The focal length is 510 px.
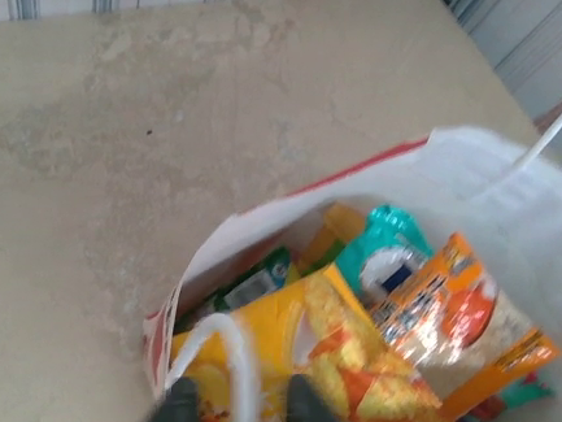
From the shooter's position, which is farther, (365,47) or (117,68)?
(365,47)

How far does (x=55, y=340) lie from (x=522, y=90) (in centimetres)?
74.0

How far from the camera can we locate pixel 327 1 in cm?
70.2

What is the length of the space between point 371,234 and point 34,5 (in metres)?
0.438

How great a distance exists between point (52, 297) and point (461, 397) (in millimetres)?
308

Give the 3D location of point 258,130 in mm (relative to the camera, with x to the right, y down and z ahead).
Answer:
(-25, -87, 554)

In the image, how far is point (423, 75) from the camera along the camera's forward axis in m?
0.698

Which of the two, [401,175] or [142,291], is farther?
[142,291]

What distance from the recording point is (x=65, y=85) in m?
0.495

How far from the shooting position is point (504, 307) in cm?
26.8

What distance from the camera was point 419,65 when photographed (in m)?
0.705

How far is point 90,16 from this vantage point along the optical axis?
54.7 cm

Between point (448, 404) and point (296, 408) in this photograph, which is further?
point (448, 404)

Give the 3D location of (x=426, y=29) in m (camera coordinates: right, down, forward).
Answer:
(0.206, -0.259, 0.750)

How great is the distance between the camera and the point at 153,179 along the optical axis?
0.480 meters

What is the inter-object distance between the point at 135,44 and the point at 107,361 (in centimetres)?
34.4

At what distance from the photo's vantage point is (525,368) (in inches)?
10.42
